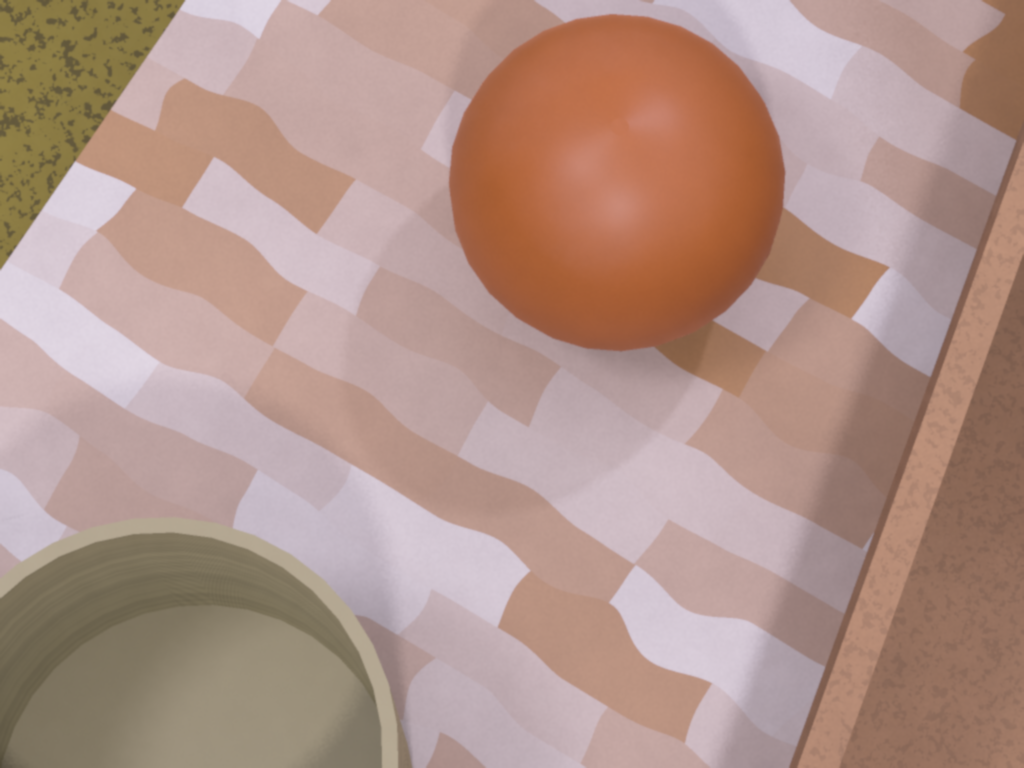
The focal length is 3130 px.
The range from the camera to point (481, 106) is 648 millimeters.
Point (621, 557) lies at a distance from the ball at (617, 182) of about 93 millimeters.
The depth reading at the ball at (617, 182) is 628 millimeters.
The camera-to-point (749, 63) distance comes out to 707 millimeters.
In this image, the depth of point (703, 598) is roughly 676 millimeters.
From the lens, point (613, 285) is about 636 millimeters away.
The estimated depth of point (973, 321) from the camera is 613 millimeters.
